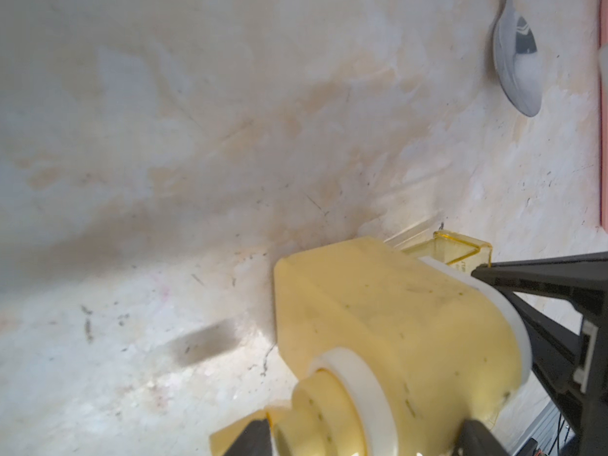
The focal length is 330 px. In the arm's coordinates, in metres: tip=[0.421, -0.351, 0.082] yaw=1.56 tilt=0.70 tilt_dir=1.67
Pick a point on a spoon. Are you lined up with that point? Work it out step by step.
Spoon: at (515, 44)
Going straight down, the gripper lands at: (349, 421)
Gap right in the image ~ 0.153 m
Gap up in the image ~ 0.104 m
Image right, in the arm's axes = (cos(yaw), sin(yaw)) = (cos(1.56), sin(1.56)) = (0.011, 1.000)
Image up, in the arm's axes = (-sin(yaw), cos(yaw)) = (-1.000, 0.011)
Move = gap right * image right + gap up * image up = 0.153 * (0.011, 1.000) + 0.104 * (-1.000, 0.011) = (-0.102, 0.154) m
Goal = tip + move = (0.421, -0.351) + (-0.102, 0.154) = (0.319, -0.197) m
Distance to move = sqrt((-0.102)**2 + 0.154**2) = 0.185 m
Lined up (within 0.02 m)? 0.185 >= 0.02, so no
